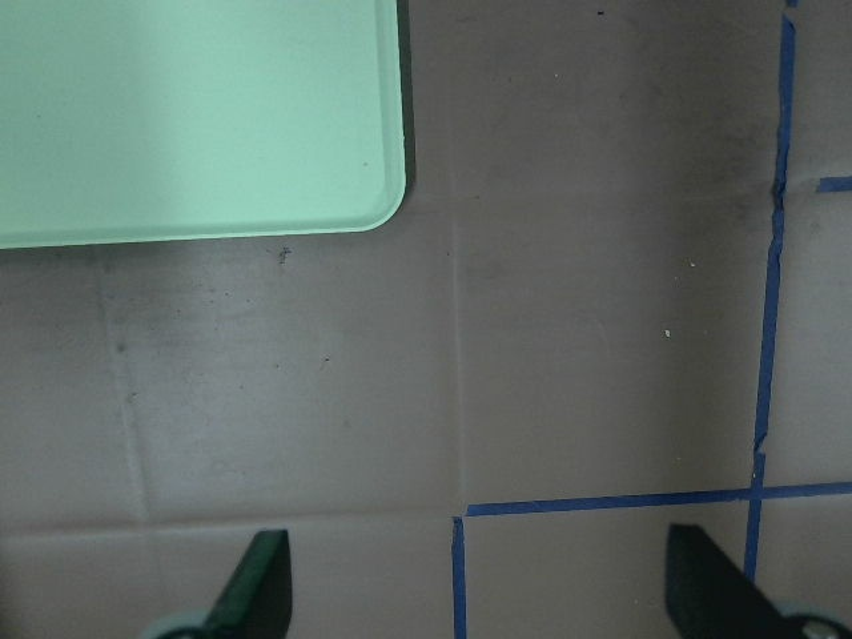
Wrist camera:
The straight-line distance between the gripper tips and the mint-green tray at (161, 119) is 14.5in.
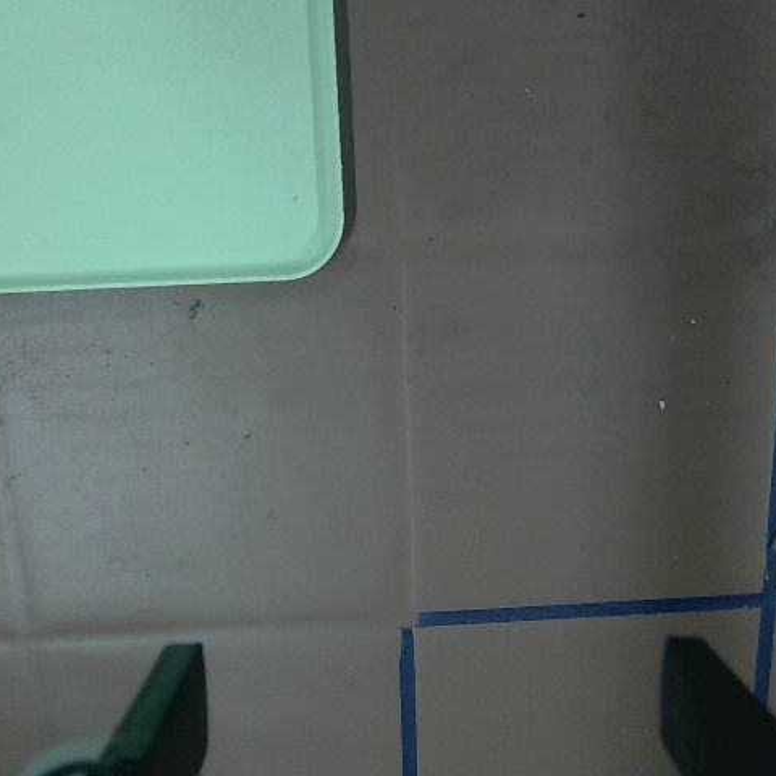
The straight-line distance between the gripper tips and the mint-green tray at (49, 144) is 14.4in.
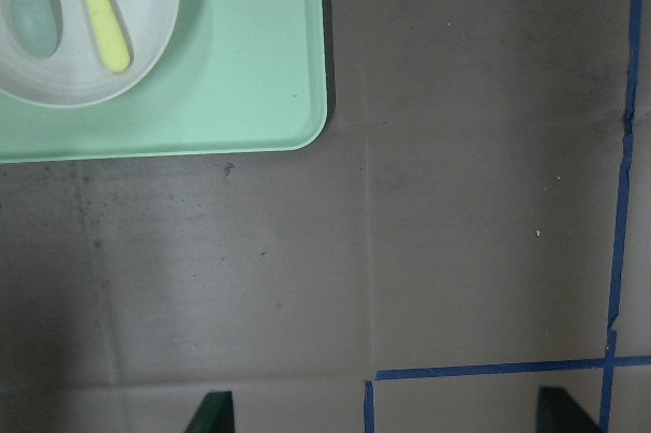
The straight-line distance between the gripper tips and the plate at (70, 79) is 15.4in.
